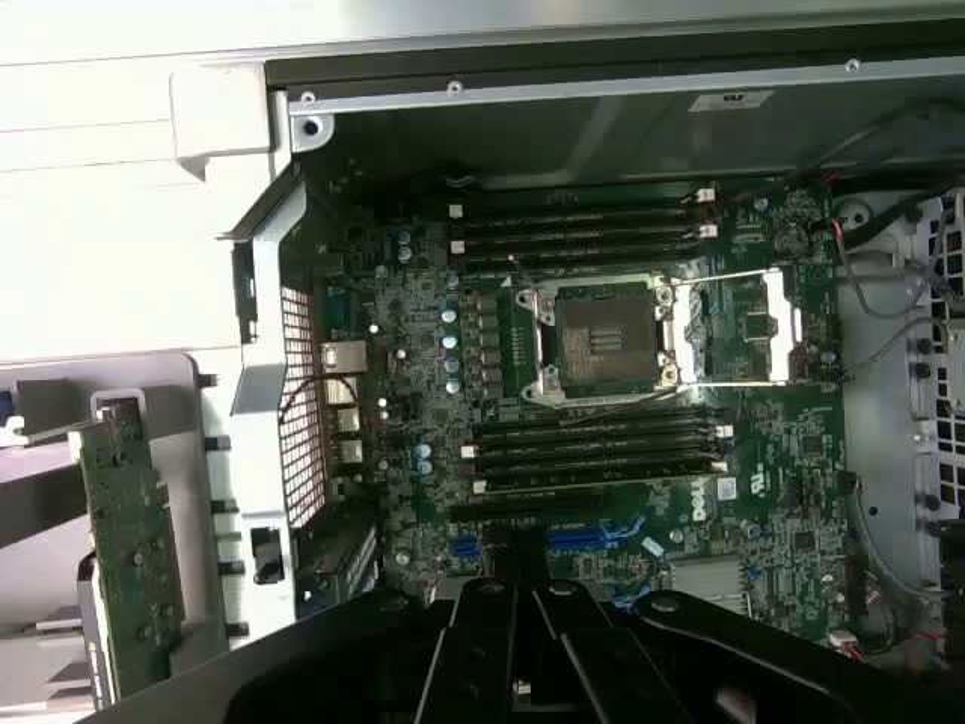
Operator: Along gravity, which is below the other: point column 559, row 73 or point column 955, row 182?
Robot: point column 955, row 182
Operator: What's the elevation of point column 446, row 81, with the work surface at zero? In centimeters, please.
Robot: 16.6
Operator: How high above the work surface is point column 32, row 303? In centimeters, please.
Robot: 0.0
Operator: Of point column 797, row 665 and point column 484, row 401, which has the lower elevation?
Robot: point column 484, row 401
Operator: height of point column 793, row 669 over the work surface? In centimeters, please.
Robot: 28.6
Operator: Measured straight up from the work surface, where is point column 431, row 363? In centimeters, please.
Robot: 1.6
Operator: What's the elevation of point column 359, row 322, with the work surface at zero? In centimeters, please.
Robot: 1.8
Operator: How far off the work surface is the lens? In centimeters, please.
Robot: 36.8
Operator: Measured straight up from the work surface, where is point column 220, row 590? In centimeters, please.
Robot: 0.0
